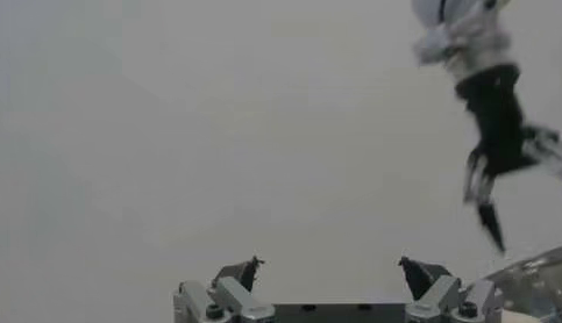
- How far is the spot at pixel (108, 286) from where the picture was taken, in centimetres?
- 62.4 centimetres
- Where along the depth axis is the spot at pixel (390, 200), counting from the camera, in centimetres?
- 67.4 centimetres
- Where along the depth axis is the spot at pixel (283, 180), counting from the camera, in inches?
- 26.4 inches
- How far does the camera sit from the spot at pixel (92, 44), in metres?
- 0.708 metres
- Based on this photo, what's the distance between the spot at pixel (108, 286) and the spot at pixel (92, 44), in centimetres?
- 41.8 centimetres
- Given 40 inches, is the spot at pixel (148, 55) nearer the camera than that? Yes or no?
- Yes
